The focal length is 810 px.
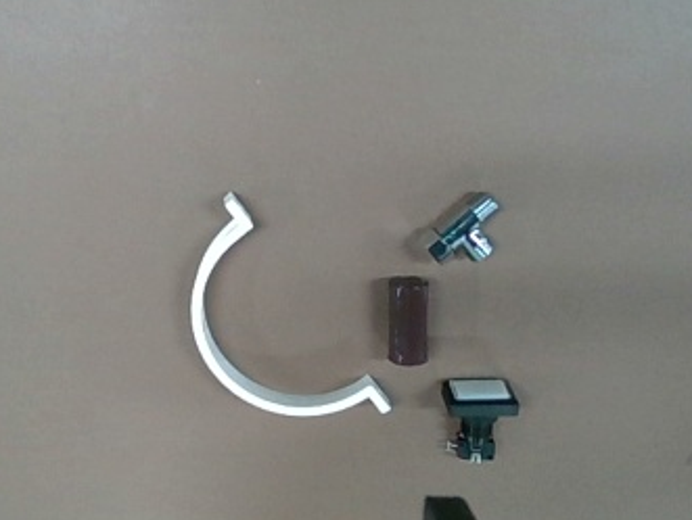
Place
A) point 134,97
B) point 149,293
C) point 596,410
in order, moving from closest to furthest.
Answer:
point 134,97, point 149,293, point 596,410

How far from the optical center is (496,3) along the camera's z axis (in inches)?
22.65

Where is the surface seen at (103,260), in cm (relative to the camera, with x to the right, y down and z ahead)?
(-18.3, 0.0, 59.5)

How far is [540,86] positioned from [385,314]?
198mm

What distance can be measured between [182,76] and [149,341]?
203 millimetres

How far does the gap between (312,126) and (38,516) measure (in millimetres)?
387

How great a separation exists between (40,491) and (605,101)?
1.728 feet

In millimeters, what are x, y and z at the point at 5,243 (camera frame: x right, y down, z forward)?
(-258, -12, 585)

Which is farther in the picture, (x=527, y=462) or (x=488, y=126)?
(x=527, y=462)

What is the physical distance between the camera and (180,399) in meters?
0.628

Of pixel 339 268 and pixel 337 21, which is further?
pixel 339 268

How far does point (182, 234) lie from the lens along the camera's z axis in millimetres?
596

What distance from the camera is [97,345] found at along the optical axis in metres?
0.611

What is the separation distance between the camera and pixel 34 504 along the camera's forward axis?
2.099 ft

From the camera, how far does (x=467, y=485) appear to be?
664 millimetres

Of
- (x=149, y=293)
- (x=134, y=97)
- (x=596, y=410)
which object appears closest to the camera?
(x=134, y=97)

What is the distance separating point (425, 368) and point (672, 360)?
7.30 inches

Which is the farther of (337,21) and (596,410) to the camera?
(596,410)

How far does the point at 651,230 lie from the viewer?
625 millimetres

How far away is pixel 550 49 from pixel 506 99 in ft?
0.147

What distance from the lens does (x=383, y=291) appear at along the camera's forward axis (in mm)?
620

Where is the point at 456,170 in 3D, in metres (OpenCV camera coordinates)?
(0.078, -0.066, 0.602)

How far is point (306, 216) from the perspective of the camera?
600 mm
